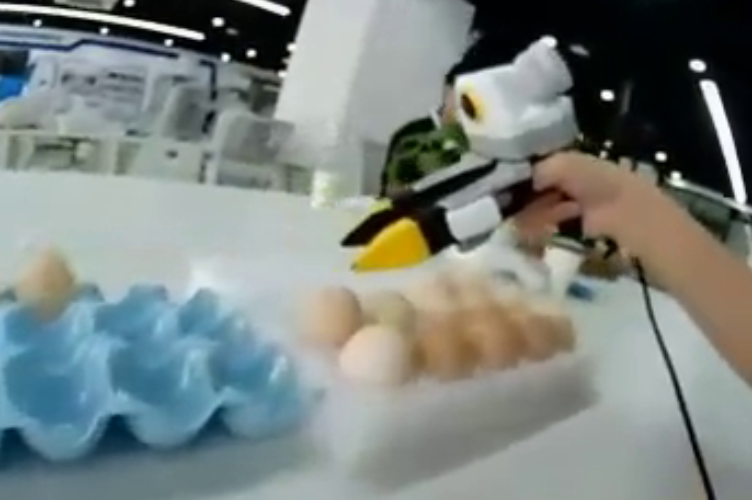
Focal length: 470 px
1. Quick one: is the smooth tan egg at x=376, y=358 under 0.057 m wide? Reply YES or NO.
YES.
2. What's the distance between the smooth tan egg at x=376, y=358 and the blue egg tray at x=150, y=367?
Roughly 0.110 m.
